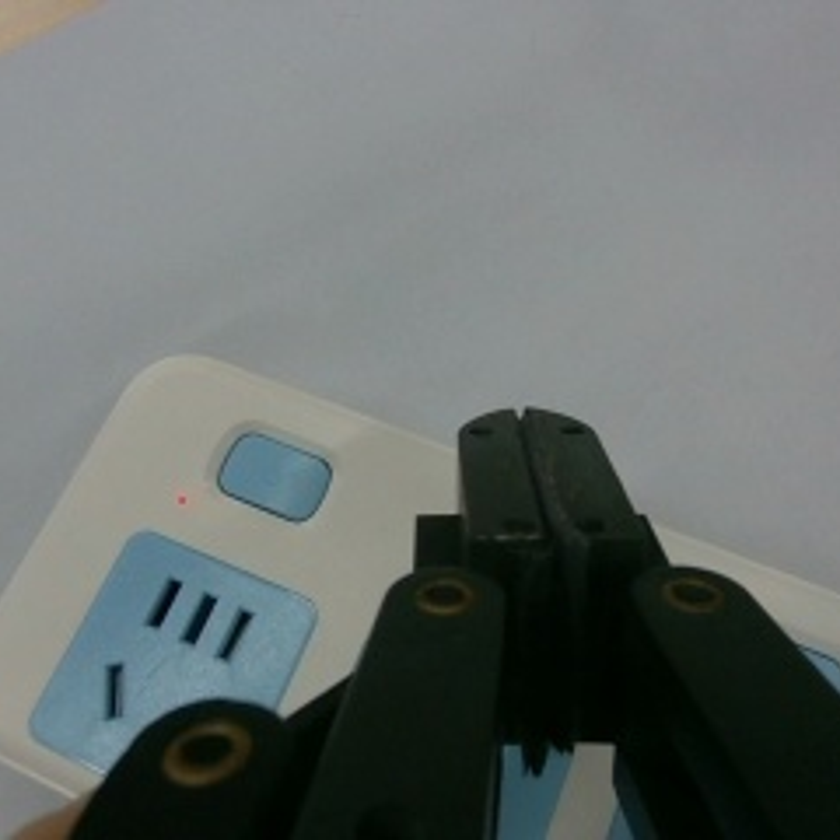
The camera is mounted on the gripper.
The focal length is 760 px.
(1) Would cropping away the right half of the photo leave the blue button seen at (274, 477) in it? Return JSON.
Solution: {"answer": "yes"}
(2) Dragging a cursor across the photo from the left edge to the right edge, which would it pass first, the blue button seen at (274, 477) or the power strip? Return JSON.
Solution: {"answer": "the power strip"}
